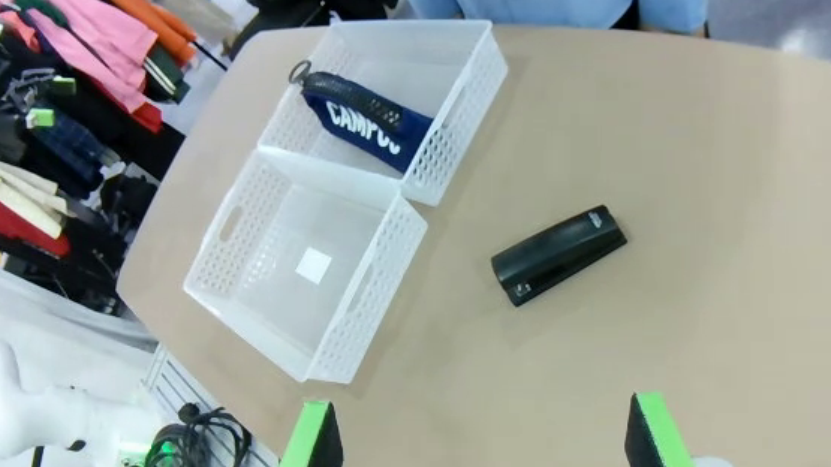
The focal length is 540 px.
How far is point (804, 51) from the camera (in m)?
1.38
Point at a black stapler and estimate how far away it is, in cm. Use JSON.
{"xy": [536, 264], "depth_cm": 45.8}
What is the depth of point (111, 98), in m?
1.57
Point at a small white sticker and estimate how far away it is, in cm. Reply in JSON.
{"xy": [313, 267], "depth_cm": 64.6}
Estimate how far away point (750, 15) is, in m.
1.51
